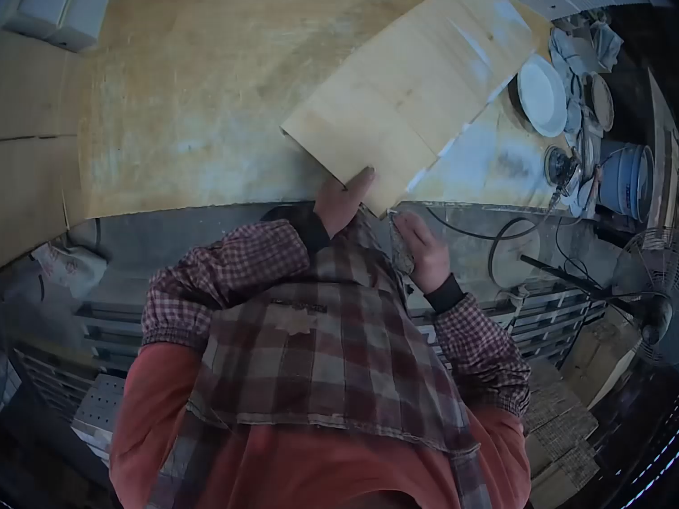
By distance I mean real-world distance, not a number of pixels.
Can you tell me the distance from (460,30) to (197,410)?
1.792 ft

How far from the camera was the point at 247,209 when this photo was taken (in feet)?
3.577

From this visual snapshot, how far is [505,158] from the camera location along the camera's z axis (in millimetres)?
513

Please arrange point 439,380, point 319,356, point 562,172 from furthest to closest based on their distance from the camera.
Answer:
point 562,172, point 439,380, point 319,356

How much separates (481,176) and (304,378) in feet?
1.759

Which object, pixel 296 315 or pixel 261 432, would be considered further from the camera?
pixel 296 315

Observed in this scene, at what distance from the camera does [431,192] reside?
20.41 inches

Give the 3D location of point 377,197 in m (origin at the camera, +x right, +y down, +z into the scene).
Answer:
(0.052, -0.077, 0.367)

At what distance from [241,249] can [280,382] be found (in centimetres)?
18.1

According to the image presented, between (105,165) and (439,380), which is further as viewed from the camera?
(105,165)

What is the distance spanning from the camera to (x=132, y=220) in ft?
3.340

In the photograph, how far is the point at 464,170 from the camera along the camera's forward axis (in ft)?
1.676

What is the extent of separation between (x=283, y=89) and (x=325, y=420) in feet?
1.552

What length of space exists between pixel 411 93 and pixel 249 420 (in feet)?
1.329

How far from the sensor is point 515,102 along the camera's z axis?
1.566ft

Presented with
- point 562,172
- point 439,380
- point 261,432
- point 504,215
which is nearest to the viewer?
point 261,432

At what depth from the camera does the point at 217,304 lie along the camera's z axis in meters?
0.289

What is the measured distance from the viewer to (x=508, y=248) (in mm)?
1351

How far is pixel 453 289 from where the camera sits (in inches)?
14.75

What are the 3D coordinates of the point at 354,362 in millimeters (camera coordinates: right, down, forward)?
(13, 89, 215)

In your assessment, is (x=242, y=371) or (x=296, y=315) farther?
(x=296, y=315)

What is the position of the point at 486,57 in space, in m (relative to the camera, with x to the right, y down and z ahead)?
(0.240, -0.312, 0.311)

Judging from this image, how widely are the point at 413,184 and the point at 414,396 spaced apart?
0.914 feet
